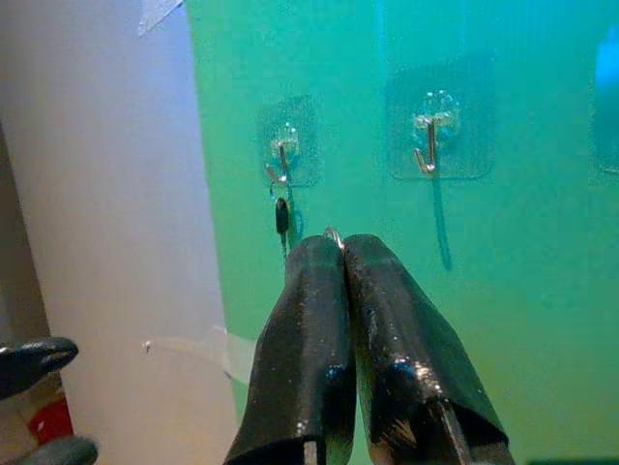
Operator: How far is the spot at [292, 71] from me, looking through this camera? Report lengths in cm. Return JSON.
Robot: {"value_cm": 25.2}
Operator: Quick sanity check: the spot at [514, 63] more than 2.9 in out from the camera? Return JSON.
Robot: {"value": true}
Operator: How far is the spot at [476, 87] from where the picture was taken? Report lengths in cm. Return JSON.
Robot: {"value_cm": 17.7}
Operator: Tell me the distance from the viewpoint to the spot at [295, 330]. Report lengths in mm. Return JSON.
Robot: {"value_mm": 63}
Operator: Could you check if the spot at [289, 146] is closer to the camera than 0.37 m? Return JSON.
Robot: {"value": true}
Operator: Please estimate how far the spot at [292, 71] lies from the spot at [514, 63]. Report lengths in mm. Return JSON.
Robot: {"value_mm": 134}
